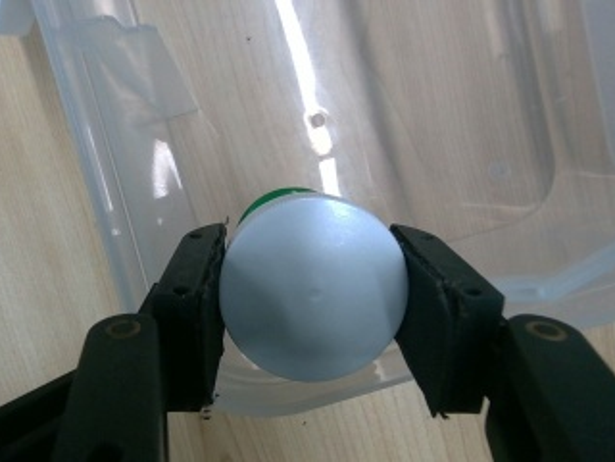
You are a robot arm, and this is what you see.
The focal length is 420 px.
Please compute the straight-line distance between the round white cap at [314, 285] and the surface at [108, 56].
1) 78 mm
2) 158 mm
2) 158 mm
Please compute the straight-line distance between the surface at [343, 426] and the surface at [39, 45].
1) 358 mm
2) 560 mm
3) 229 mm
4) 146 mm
3) 229 mm
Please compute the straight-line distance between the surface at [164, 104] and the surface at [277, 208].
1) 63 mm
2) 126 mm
2) 126 mm
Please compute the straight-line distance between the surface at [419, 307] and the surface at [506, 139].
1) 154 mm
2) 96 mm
1) 154 mm
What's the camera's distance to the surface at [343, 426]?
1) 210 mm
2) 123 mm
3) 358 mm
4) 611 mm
1) 210 mm
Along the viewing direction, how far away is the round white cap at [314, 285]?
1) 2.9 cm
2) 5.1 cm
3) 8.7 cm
3) 8.7 cm
